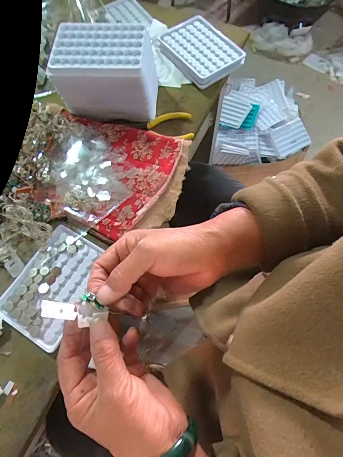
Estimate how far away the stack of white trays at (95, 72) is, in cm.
41.8
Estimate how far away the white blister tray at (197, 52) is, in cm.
48.6
